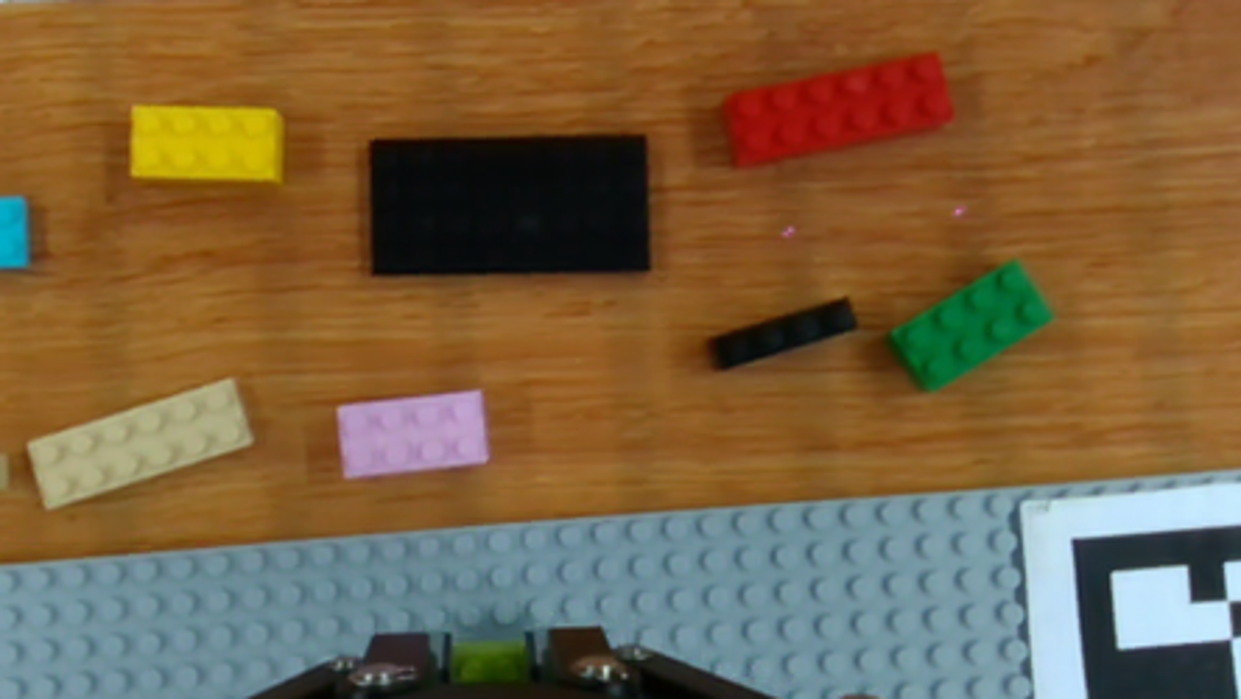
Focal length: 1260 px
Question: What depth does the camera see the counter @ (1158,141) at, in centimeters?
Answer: Roughly 29.3 centimeters.

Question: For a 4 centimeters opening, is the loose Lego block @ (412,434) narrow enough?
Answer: yes

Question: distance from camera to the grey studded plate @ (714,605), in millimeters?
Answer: About 284 millimeters.

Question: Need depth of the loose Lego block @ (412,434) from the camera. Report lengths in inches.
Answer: Roughly 11.1 inches.

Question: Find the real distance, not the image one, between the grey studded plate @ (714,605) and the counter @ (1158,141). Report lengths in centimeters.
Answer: ~14.9 centimeters

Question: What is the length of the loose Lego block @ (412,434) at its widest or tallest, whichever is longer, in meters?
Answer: I'd say 0.033 meters.

